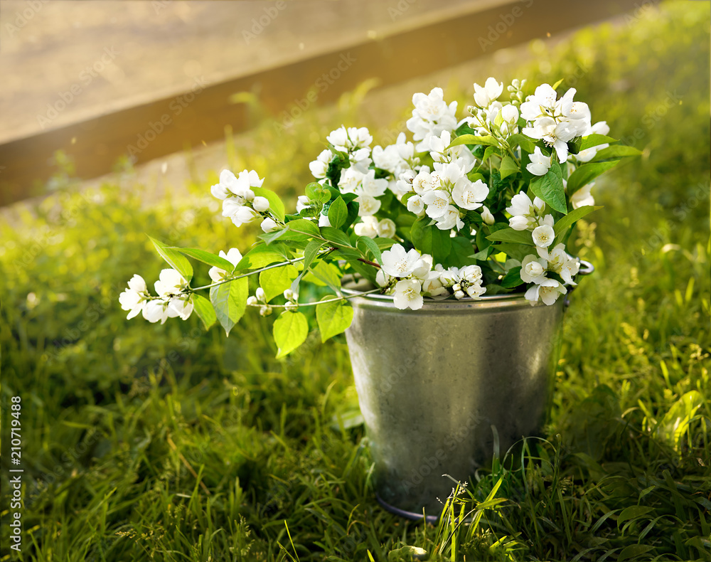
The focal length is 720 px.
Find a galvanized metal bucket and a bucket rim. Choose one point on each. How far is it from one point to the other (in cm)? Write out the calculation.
Galvanized metal bucket: pixel (448, 388), depth ≈ 60.8 cm
Bucket rim: pixel (447, 301), depth ≈ 57.6 cm
Gap across the image ≈ 7.5 cm
Depth gap = 60.8 - 57.6 = 3.2 cm
Total distance = √(gap across the image² + depth gap²) = √(7.5² + 3.2²) = 8.2 cm
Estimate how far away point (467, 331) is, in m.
0.590
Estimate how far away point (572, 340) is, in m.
0.865
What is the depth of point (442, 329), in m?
0.590
